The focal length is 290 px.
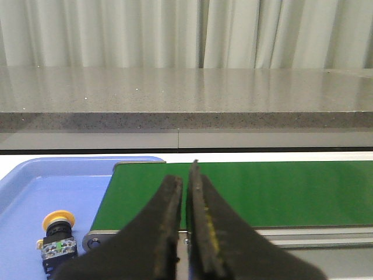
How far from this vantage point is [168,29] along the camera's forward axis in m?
1.104

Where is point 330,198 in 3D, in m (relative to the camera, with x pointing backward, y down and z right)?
(-0.353, 0.088, 0.176)

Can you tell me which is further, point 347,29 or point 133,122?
point 347,29

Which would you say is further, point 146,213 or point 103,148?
point 103,148

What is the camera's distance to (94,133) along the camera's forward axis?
2.000 feet

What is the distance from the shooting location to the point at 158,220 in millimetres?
75

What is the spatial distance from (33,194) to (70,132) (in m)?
0.168

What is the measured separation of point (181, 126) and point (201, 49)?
638 millimetres

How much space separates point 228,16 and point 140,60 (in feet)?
1.263

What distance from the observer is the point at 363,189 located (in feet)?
1.224

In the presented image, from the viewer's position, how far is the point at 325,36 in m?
1.144

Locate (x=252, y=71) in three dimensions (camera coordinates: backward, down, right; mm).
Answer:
(-1119, -217, 257)

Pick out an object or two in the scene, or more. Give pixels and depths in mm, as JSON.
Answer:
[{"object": "blue tray", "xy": [36, 187], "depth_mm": 495}]

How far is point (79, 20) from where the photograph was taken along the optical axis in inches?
41.76

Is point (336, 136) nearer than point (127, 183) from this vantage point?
No

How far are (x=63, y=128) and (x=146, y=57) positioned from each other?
608mm

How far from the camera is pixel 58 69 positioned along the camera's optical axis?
109.7cm

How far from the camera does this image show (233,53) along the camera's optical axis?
3.800ft
